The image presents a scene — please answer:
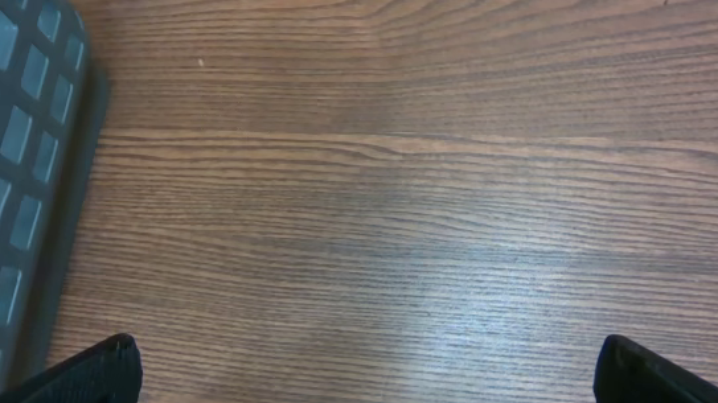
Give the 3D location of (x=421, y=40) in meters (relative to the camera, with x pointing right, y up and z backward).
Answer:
(0.043, 0.111, -0.297)

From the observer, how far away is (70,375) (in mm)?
73

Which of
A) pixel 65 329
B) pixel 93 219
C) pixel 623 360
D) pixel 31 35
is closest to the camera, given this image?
pixel 623 360

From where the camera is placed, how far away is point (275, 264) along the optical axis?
0.246 meters

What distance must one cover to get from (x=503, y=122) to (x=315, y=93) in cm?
12.3

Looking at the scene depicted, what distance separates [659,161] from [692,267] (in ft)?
0.210

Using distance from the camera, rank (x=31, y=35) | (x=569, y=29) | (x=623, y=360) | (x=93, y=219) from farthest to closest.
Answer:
1. (x=569, y=29)
2. (x=93, y=219)
3. (x=31, y=35)
4. (x=623, y=360)

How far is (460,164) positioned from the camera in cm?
26.1

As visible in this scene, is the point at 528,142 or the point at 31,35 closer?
the point at 31,35

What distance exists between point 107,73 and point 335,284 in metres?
0.226

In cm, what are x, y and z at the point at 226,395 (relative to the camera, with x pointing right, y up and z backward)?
(-6.9, -10.2, -22.2)

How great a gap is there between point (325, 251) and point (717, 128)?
0.248 m

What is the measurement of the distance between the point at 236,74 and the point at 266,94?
2.9 centimetres

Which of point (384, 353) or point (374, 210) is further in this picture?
point (374, 210)

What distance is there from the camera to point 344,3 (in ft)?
1.033

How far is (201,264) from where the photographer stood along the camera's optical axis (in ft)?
0.817

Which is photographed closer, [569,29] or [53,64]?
[53,64]

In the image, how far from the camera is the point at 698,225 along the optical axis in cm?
23.7

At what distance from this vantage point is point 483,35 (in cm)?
29.5

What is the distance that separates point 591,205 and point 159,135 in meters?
0.273

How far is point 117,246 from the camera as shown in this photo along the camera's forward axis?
10.13 inches

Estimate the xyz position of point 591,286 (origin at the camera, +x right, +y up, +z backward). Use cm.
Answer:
(12.5, -4.6, -22.9)

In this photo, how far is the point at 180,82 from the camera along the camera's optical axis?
11.77 inches
